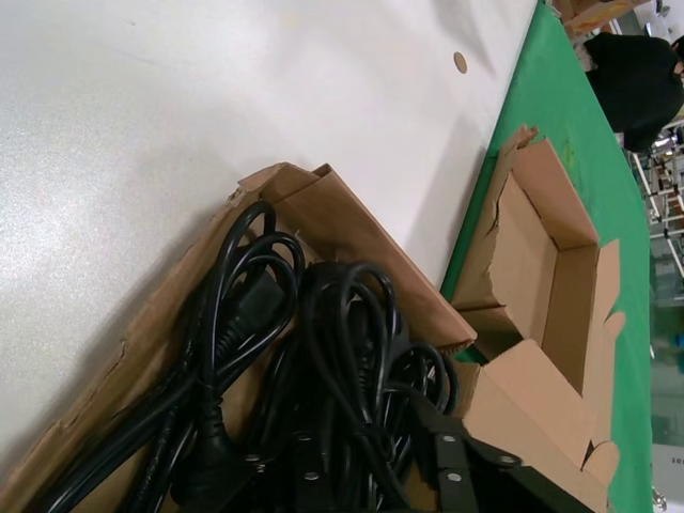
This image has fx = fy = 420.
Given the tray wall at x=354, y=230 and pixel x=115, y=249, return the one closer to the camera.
pixel x=115, y=249

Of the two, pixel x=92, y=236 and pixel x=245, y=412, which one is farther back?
pixel x=245, y=412

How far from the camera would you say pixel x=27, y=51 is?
18.9 centimeters

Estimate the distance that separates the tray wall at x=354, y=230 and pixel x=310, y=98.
11.9 centimeters

